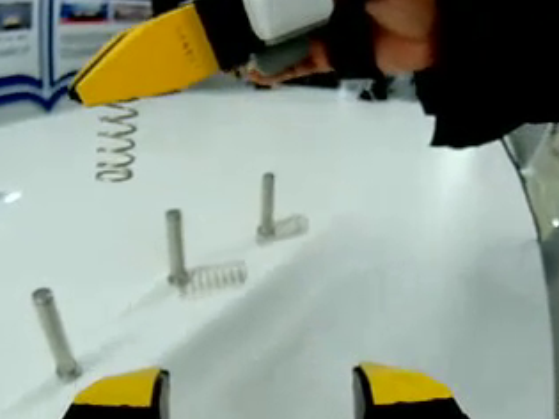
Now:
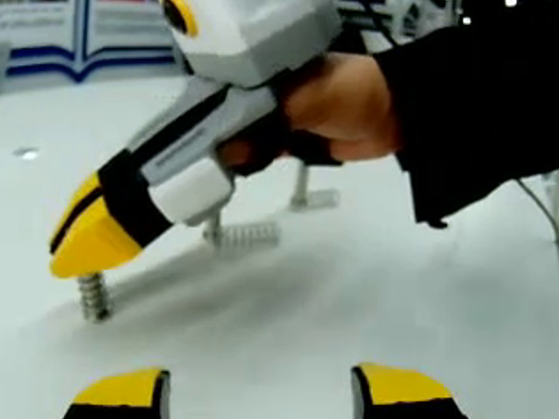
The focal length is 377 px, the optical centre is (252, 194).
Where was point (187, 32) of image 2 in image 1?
moved
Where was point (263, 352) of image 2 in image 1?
[235, 400]
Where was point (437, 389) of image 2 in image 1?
on the gripper
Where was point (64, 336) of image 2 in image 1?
[40, 398]
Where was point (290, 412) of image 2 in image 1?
out of view
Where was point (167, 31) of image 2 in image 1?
hidden
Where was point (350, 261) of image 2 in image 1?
[322, 291]
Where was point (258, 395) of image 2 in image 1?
out of view
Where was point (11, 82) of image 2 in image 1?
out of view
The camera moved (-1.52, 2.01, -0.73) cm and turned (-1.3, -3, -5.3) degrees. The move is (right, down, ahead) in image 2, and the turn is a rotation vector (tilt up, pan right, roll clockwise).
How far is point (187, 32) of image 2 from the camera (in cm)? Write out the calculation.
Match in image 1: it moved, so can't triangulate
Depth by eye ≈ 16.3 cm
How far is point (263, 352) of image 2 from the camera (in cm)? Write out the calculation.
Match in image 1: (235, 400)
Lens distortion: too large to triangulate
Depth by eye ≈ 18.7 cm
